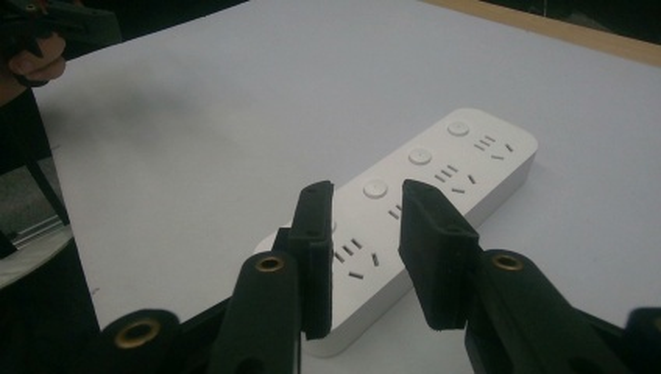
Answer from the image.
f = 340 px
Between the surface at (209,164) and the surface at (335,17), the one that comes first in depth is the surface at (209,164).
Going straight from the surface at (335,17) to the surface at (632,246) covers 425 mm.
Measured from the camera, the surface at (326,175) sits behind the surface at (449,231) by 193 mm.
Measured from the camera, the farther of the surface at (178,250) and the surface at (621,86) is the surface at (621,86).
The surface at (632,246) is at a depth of 203 mm.
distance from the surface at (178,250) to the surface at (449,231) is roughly 206 mm
